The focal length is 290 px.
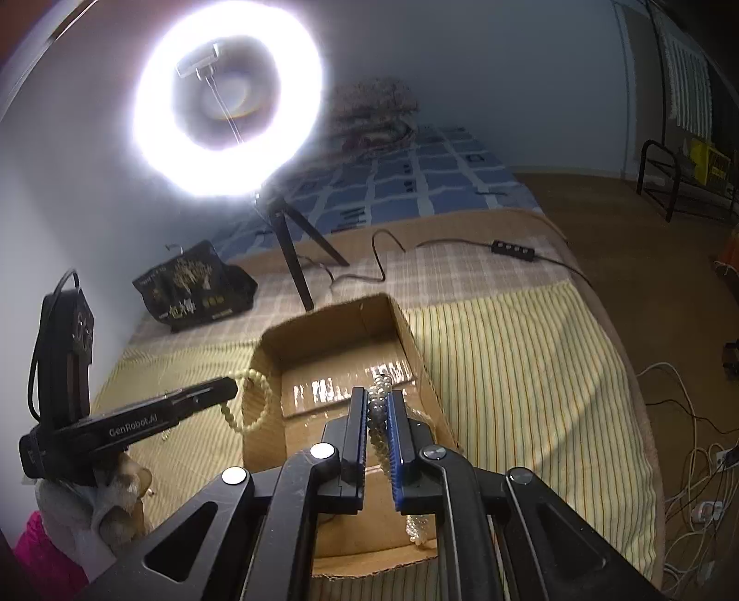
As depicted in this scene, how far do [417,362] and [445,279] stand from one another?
7.20 inches

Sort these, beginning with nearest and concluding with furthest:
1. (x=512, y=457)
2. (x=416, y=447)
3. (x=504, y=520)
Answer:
(x=504, y=520)
(x=416, y=447)
(x=512, y=457)

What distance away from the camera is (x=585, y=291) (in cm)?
31.8

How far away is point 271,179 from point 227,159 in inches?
2.94

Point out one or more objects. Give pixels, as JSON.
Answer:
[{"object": "white pearl necklace", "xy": [376, 416]}]

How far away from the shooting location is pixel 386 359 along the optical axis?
1.058ft

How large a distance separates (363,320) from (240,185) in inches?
9.99

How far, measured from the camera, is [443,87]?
1063 mm

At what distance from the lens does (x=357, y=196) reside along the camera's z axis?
2.427 ft

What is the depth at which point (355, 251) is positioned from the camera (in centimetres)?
50.9

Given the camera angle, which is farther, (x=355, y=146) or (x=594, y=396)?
(x=355, y=146)

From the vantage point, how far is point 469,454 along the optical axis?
0.231 meters

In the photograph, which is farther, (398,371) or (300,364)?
(300,364)

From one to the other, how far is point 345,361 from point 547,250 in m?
0.349

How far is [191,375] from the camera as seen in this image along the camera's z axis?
0.398m

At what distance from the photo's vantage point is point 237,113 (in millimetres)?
255

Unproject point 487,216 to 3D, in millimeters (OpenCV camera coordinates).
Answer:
(224, -202, 493)

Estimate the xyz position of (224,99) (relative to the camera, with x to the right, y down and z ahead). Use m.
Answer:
(-0.187, -0.280, 0.240)
